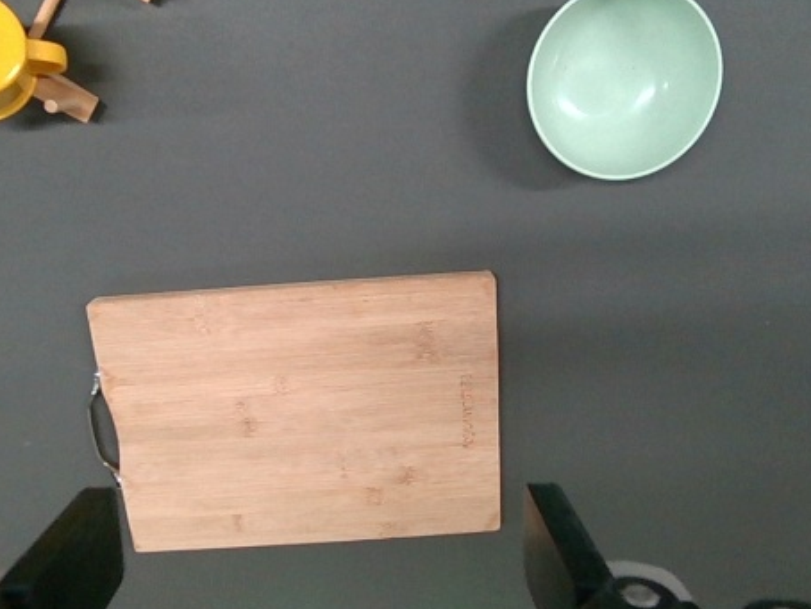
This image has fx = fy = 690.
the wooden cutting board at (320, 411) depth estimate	582 mm.
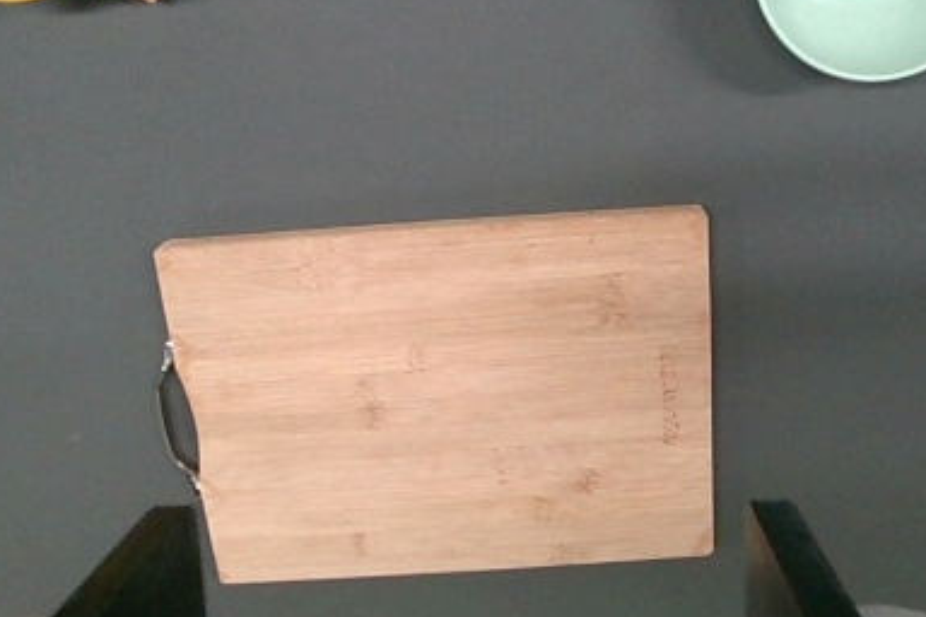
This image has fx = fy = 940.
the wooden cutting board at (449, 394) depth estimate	581 mm.
